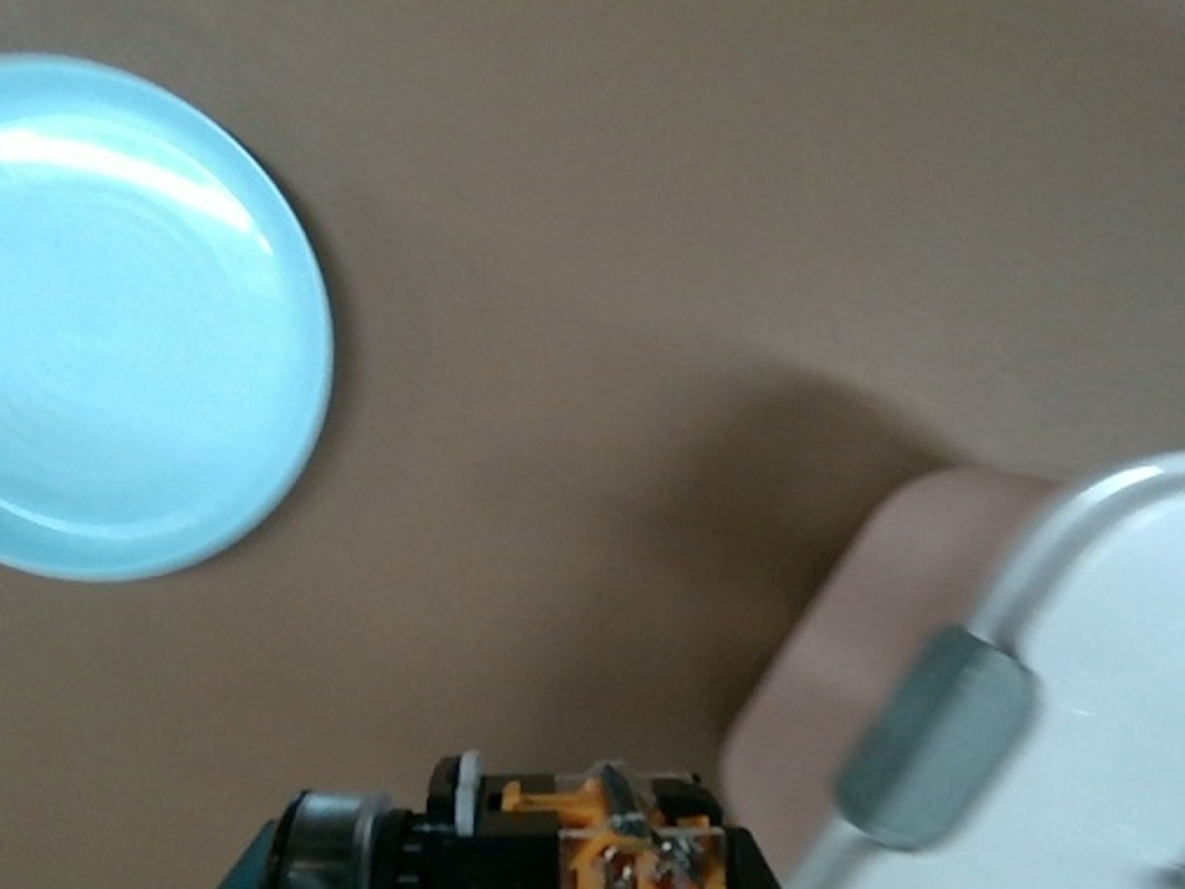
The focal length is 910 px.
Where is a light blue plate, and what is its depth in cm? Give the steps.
Pixel: (73, 306)
Opposite edges: (71, 59), (71, 577)
Size in the image = 577 - 59 = 518 px
Physical size ≈ 18.8 cm
Depth = focal length · physical size / size in the image = 910 · 18.8 / 518 = 33.0 cm
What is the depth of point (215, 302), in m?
0.34
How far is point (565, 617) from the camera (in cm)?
39.8
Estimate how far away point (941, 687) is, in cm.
26.1
